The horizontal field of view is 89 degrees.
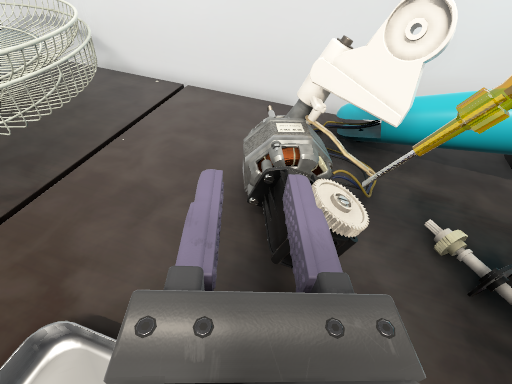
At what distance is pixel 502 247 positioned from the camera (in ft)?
0.784

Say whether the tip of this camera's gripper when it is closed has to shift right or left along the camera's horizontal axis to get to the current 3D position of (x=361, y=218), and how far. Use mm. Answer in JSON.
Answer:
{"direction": "right", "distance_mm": 64}

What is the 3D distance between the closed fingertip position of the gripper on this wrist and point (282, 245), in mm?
55

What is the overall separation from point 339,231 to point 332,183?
36mm

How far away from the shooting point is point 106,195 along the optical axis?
25.5 cm

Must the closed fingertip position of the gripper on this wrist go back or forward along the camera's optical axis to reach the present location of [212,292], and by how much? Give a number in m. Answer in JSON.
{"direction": "back", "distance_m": 0.063}

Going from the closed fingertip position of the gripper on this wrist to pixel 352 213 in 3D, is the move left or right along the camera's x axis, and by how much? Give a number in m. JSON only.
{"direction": "right", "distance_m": 0.059}

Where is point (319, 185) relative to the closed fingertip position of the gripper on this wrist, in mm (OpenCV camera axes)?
(39, 0, 29)

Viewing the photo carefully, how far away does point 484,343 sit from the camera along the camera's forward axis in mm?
178

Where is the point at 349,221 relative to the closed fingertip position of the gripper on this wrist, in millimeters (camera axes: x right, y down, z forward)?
(54, 20, 19)

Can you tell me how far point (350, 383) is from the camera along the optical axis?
0.056m

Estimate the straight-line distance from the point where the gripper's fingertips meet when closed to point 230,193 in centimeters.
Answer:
14.0

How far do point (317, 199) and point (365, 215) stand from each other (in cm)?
3.4

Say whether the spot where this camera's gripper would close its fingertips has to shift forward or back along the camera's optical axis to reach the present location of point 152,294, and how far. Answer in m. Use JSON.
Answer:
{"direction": "back", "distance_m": 0.065}

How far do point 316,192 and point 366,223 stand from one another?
0.035m

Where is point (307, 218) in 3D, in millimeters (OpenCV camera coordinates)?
(20, 10, 104)

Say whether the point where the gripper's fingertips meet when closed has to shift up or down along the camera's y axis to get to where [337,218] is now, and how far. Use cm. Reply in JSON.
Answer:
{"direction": "down", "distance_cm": 1.8}

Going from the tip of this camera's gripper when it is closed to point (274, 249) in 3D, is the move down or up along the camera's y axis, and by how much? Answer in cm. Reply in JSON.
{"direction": "down", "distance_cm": 4.2}

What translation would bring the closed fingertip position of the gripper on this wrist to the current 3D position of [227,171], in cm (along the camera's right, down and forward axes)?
(-3.1, -1.9, 16.2)

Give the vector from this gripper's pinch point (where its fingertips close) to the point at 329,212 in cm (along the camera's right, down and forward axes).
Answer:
(4.1, 1.5, 1.4)
